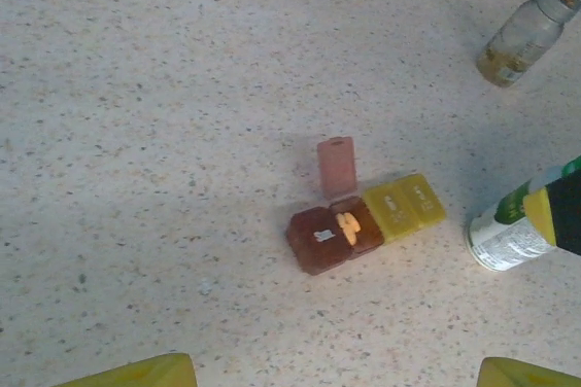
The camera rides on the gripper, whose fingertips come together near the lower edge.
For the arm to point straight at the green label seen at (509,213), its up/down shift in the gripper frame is 4.4 cm down.
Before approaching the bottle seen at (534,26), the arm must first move 18.7 cm right and 7.5 cm up.
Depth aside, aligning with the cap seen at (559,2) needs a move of 20.0 cm right and 9.4 cm up.
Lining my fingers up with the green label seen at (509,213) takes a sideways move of 12.2 cm right.
